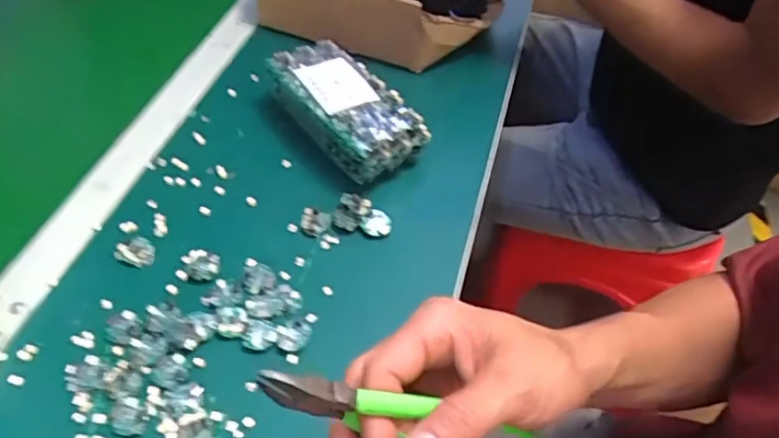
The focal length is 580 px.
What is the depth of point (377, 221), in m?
0.49
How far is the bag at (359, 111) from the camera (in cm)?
54.7
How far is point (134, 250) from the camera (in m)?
0.45
